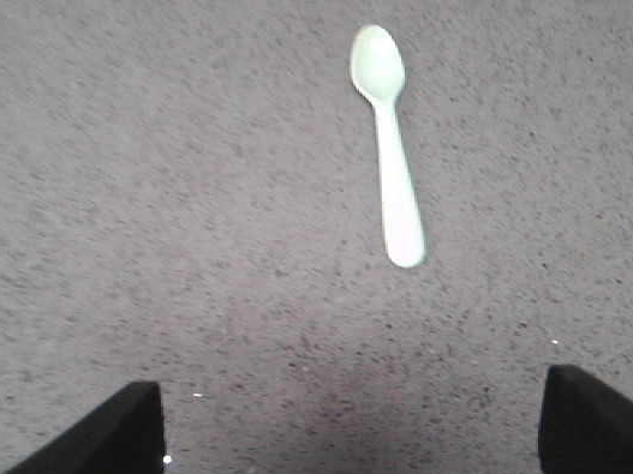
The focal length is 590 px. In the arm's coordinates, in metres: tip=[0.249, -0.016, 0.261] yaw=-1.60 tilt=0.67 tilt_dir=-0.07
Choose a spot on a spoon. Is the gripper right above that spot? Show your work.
Spoon: at (377, 71)
Going straight down, the gripper lands at: (330, 427)
Offset right in the image ≈ 0.027 m
Offset up in the image ≈ 0.210 m
Image right, in the arm's axes = (cos(yaw), sin(yaw)) = (cos(-1.60), sin(-1.60)) = (-0.029, -1.000)
Image up, in the arm's axes = (-sin(yaw), cos(yaw)) = (1.000, -0.029)
Move = offset right * image right + offset up * image up = 0.027 * (-0.029, -1.000) + 0.210 * (1.000, -0.029) = (0.209, -0.033) m
New position = tip + move = (0.249, -0.016) + (0.209, -0.033) = (0.458, -0.049) m
Distance to move = sqrt(0.209^2 + (-0.033)^2) = 0.212 m
Lined up (within 0.02 m)? 0.212 >= 0.02, so no
